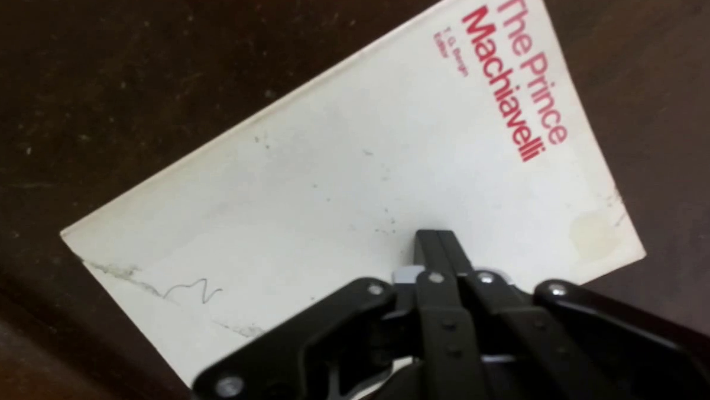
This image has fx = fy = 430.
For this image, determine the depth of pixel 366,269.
about 178 mm
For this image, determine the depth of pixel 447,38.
about 155 mm
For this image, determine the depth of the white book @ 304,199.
about 167 mm
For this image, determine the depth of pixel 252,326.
about 182 mm
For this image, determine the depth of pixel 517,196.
about 174 mm
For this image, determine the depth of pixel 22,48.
about 145 mm
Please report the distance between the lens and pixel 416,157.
about 166 mm
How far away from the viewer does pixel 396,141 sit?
about 163 mm
